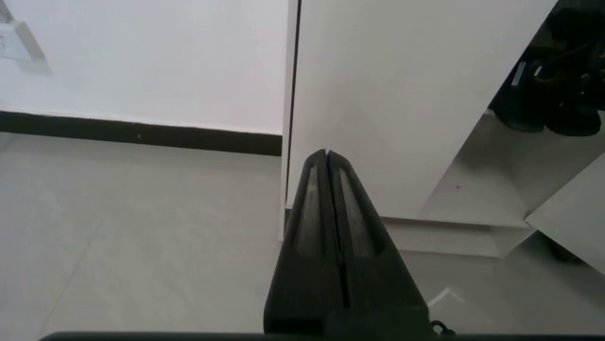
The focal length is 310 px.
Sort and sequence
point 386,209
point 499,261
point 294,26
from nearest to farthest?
point 294,26 → point 386,209 → point 499,261

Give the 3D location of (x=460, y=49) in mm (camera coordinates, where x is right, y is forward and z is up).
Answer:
(165, 308, 126)

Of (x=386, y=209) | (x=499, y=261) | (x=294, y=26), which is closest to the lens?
(x=294, y=26)

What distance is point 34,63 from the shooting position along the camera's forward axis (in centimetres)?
61.6

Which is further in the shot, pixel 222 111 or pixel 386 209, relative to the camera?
pixel 222 111

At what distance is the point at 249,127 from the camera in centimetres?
71.0

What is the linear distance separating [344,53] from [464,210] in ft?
1.311

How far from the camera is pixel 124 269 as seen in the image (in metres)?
0.569

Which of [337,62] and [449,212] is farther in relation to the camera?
[449,212]

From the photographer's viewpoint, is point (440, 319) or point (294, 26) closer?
point (294, 26)

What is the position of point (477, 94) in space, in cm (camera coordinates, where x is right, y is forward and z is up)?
(20.3, 34.4, 9.1)

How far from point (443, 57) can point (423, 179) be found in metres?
0.194

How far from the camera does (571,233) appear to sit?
492mm

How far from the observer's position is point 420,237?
0.648 meters

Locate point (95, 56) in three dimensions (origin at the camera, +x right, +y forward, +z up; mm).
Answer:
(-404, 601, 232)

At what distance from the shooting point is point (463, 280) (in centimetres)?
61.4

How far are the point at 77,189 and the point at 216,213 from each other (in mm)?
312

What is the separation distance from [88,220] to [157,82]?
1.035 ft

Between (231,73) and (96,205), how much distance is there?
0.396 m

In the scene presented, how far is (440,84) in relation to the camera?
0.339m

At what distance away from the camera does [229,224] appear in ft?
2.105

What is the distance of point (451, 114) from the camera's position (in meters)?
0.367

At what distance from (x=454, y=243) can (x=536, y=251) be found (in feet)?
0.639
